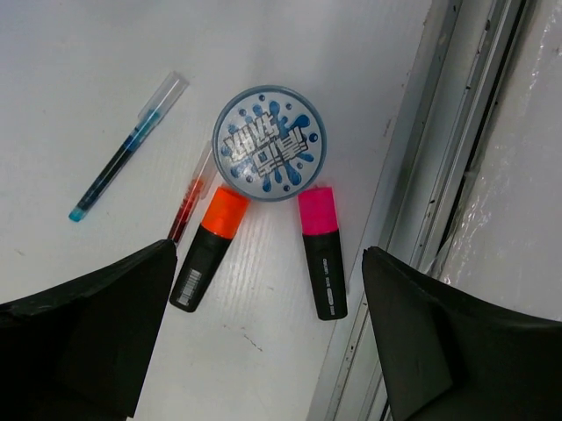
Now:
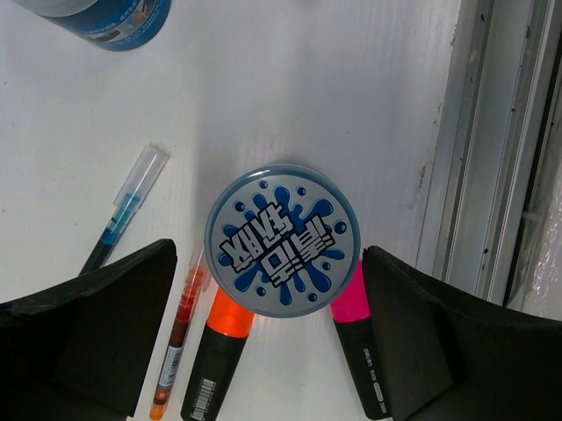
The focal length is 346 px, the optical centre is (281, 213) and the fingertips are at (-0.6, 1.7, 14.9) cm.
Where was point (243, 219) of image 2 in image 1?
[244, 122]
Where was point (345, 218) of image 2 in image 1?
[317, 131]
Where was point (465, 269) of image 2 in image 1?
[413, 213]
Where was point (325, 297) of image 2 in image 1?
[295, 189]
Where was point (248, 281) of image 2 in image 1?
[241, 170]
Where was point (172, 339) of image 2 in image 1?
[171, 235]
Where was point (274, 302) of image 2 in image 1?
[258, 188]
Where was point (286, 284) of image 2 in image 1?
[269, 176]
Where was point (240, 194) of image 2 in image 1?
[244, 102]
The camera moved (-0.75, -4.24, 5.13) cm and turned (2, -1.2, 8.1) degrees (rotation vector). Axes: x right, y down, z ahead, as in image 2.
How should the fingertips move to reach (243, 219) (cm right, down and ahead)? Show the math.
Match in image 1: (244, 122)
Lens distortion: small
Without the rotation = (244, 122) rotated by (-2, 1.2, -8.1) degrees = (240, 140)
Disparity in y = 140 − 219 = -79 px
Pixels from centre = 140 − 213 = -73 px
Depth = (focal length × move down − pixels from centre × move ahead) ÷ disparity = (346 × (-4.24) − (-73) × 5.13) ÷ (-79) = (-1467.04 − (-374.49)) ÷ (-79) = -1092.55 ÷ (-79) = 13.8 cm
Right of the camera = (x − centre x) × depth ÷ focal length = (243 − 281) × 13.8 ÷ 346 = -1.5 cm
Down from the camera = (y − centre y) × depth ÷ focal length = (219 − 213) × 13.8 ÷ 346 = 0.2 cm
From the fingertips = (right, down, depth) − fingertips = (-1.5, 0.2, 13.8) − (-0.6, 1.7, 14.9) = (-0.9, -1.5, -1.1) cm
Is that point where the fingertips would close? maybe
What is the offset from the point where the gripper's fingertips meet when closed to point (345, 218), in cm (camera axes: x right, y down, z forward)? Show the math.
Match in image 1: (317, 131)
Lens distortion: small
Without the rotation = (317, 131) rotated by (-2, 1.2, -8.1) degrees = (313, 139)
Disparity in y = 139 − 218 = -79 px
Pixels from centre = 139 − 213 = -74 px
Depth = (focal length × move down − pixels from centre × move ahead) ÷ disparity = (346 × (-4.24) − (-74) × 5.13) ÷ (-79) = (-1467.04 − (-379.62)) ÷ (-79) = -1087.42 ÷ (-79) = 13.8 cm
Right of the camera = (x − centre x) × depth ÷ focal length = (345 − 281) × 13.8 ÷ 346 = 2.6 cm
Down from the camera = (y − centre y) × depth ÷ focal length = (218 − 213) × 13.8 ÷ 346 = 0.2 cm
From the fingertips = (right, down, depth) − fingertips = (2.6, 0.2, 13.8) − (-0.6, 1.7, 14.9) = (3.2, -1.5, -1.1) cm
Is that point where the fingertips would close? no
